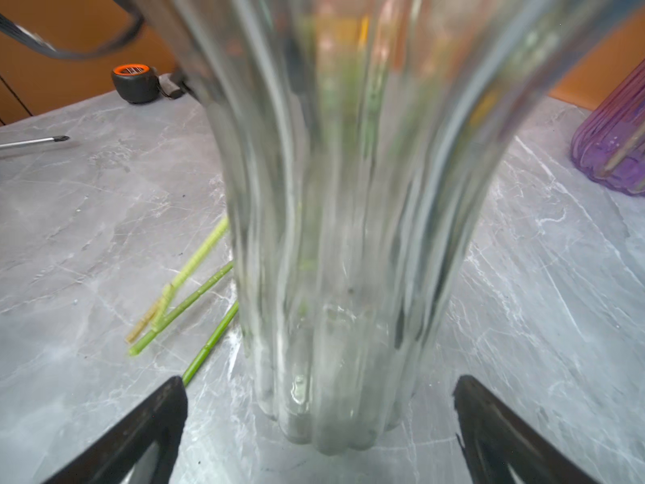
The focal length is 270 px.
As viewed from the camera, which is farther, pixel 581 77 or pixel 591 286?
pixel 581 77

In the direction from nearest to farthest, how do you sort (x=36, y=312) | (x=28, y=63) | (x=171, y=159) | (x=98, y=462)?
(x=98, y=462), (x=36, y=312), (x=171, y=159), (x=28, y=63)

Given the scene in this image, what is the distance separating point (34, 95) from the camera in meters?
0.414

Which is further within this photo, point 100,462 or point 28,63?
point 28,63

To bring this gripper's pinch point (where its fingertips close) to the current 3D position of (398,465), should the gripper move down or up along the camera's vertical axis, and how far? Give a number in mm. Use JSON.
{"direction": "down", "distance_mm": 70}

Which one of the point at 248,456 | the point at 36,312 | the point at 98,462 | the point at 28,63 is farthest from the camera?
the point at 28,63

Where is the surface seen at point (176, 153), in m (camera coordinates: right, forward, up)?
(-0.178, 0.325, 0.101)

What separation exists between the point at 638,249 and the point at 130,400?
0.423m

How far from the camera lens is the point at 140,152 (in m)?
0.327

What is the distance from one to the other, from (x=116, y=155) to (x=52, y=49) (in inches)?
9.18

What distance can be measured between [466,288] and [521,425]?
0.547ft

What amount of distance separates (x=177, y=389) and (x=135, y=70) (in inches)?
18.07

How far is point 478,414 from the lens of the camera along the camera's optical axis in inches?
3.24

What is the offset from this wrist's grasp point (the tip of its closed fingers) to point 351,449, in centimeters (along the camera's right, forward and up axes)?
(1.9, 6.6, -6.5)

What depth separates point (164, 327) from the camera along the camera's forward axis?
0.652 feet

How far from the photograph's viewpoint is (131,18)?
0.440 metres

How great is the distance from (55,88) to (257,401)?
566 mm

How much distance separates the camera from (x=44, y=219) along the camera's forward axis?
0.866ft

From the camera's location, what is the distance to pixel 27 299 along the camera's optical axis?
0.706ft

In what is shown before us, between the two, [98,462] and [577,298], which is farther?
[577,298]

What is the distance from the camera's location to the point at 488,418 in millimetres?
77

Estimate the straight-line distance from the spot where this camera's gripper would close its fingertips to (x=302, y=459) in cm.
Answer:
9.3

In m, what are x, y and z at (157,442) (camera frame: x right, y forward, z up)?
(-0.049, 0.081, -0.055)

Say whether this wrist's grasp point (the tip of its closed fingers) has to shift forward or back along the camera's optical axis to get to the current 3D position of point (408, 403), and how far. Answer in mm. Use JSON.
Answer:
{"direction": "forward", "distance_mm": 79}

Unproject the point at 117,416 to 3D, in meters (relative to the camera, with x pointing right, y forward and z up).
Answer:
(-0.127, 0.170, -0.101)

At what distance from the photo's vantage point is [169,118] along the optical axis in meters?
0.373

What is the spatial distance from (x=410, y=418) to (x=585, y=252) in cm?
21.7
